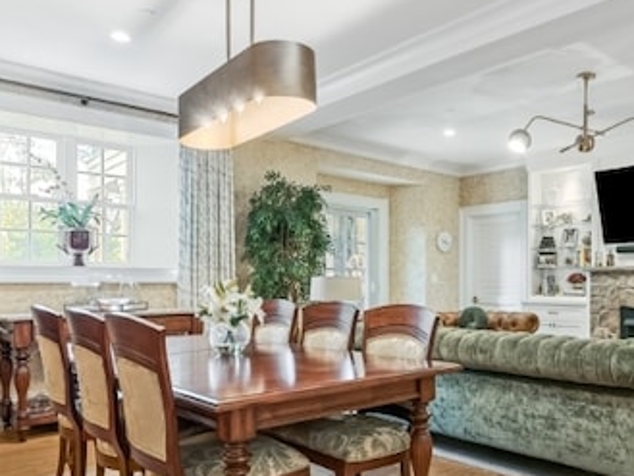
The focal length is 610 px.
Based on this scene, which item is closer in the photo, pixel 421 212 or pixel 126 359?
pixel 126 359

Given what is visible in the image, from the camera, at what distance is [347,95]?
15.6ft

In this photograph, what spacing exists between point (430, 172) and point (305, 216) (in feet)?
9.62

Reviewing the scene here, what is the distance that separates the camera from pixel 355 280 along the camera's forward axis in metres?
4.71

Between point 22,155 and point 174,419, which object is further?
point 22,155

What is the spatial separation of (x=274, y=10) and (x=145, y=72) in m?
1.56

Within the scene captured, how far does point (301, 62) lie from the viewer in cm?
278

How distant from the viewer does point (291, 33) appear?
13.5 ft

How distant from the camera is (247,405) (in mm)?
1991

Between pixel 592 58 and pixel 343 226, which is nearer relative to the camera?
pixel 592 58

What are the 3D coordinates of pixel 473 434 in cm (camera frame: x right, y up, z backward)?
(97, -122, -357)

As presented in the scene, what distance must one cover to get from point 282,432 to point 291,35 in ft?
8.52

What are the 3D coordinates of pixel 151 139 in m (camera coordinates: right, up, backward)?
(-1.42, 0.85, -5.77)

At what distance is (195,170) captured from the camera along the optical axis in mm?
5669

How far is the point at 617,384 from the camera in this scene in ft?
8.93

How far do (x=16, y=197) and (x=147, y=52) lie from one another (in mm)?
1679

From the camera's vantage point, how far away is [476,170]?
27.0 ft

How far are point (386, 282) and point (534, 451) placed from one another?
4.79 meters

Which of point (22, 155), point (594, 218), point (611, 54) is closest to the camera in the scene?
point (611, 54)

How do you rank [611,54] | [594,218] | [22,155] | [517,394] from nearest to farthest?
1. [517,394]
2. [611,54]
3. [22,155]
4. [594,218]

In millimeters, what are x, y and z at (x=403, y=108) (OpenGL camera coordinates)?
(829, 1191, -5713)

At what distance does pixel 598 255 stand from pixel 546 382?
155 inches

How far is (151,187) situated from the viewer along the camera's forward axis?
582 centimetres
